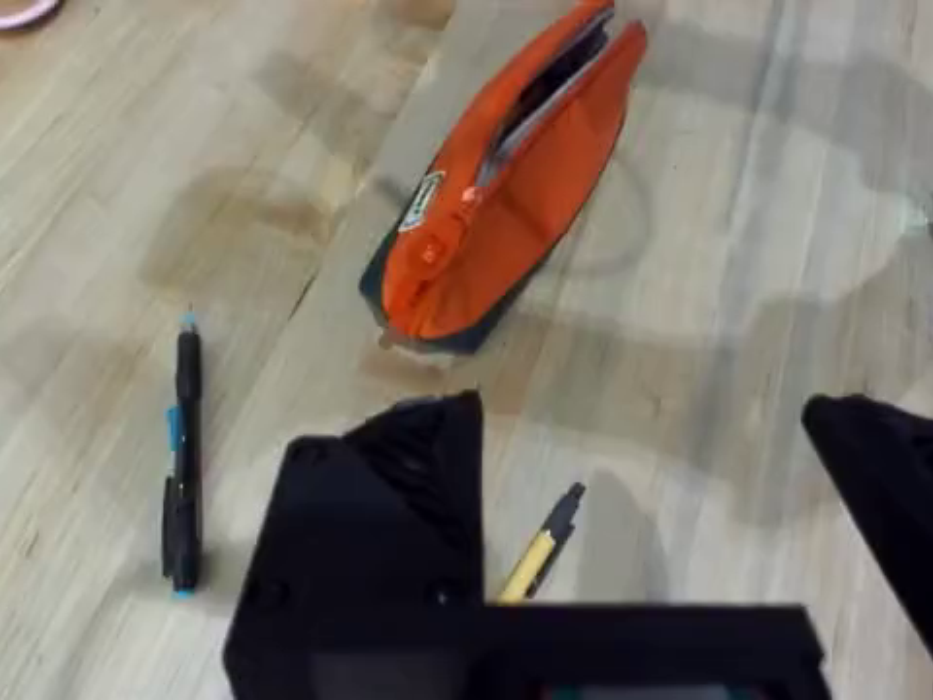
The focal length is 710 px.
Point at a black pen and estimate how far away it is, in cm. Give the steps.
Position in the image: (183, 455)
Endpoints: (181, 321), (181, 594)
Apparent size = 594 - 321 = 273 px
True size: about 13.7 cm
Distance = focal length * true size / apparent size = 710 * 13.7 / 273 = 35.6 cm
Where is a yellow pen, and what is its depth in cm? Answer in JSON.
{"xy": [539, 545], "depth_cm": 36.2}
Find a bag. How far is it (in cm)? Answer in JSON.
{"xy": [512, 177], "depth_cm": 34.3}
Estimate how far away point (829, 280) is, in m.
0.468
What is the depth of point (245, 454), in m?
0.358
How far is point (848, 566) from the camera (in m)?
0.399
